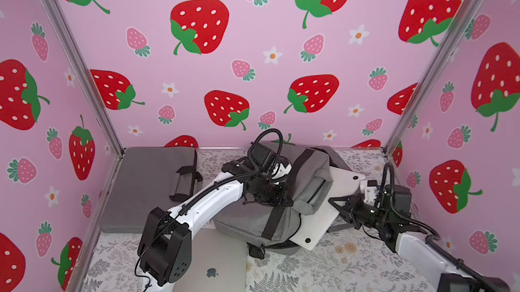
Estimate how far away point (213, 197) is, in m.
0.591
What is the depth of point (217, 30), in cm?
89.0
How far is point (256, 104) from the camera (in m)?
1.108
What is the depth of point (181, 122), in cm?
117.4
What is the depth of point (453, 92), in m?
0.908
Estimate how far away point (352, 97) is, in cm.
109.0
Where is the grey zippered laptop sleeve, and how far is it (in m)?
(142, 177), 1.088 m
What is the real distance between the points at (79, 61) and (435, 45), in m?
1.169
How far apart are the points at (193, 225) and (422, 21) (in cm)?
93.4
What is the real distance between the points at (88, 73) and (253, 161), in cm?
70.6
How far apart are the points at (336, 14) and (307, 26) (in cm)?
8.7
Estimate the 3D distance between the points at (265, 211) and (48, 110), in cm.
70.0
